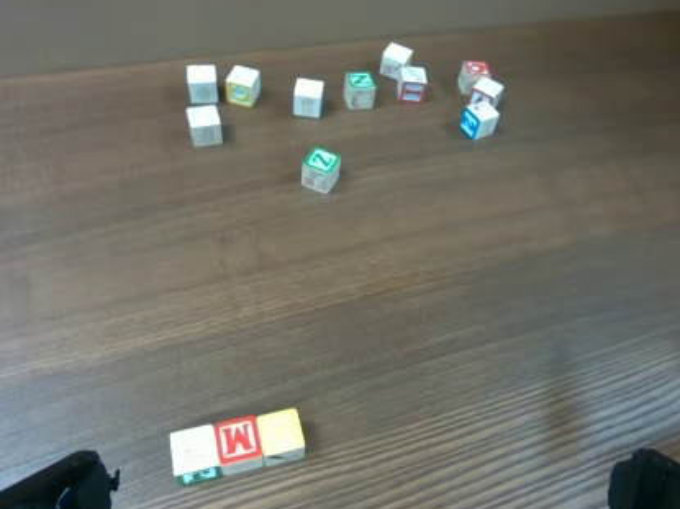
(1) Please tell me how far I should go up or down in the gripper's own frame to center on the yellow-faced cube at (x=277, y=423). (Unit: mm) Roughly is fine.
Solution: 179 mm down
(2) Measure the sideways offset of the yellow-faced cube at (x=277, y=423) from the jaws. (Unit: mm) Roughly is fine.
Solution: 65 mm left
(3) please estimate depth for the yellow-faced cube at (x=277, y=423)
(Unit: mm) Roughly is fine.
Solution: 380 mm
